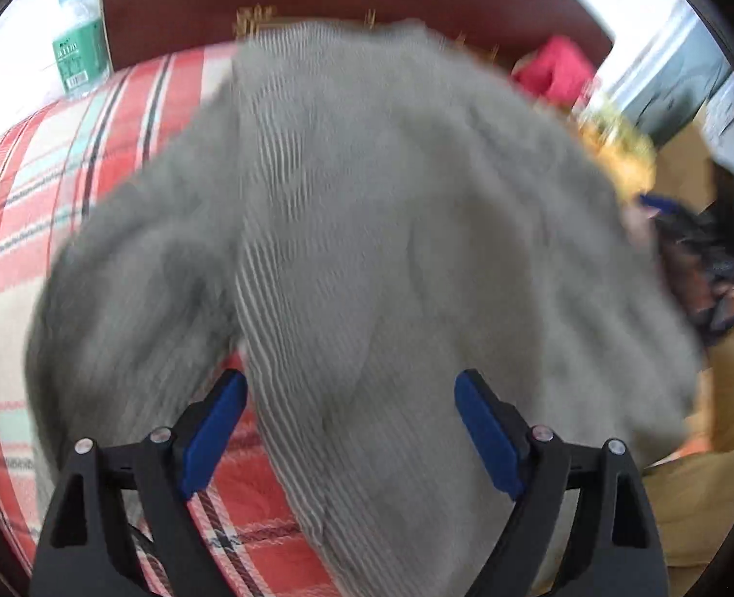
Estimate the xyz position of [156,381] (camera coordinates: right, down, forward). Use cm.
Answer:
(-9.4, 3.9, 10.6)

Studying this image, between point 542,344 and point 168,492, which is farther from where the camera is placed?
point 542,344

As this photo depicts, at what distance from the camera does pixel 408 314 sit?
0.491ft

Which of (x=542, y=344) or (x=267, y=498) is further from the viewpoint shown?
(x=542, y=344)

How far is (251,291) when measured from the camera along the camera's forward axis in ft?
0.422

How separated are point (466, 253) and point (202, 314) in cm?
14.8

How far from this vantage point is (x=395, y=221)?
0.540ft

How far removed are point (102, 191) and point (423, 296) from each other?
0.684 ft

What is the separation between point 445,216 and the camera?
17.5 cm

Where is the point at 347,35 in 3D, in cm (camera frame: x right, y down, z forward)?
(-1.5, -26.4, 21.3)

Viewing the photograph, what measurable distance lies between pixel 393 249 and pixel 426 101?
150 millimetres

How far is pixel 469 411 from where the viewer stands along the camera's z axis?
0.096m

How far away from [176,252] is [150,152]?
0.304 ft

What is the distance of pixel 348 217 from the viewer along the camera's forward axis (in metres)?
0.156

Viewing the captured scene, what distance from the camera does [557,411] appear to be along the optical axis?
6.03 inches

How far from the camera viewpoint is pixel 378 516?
11.0 centimetres
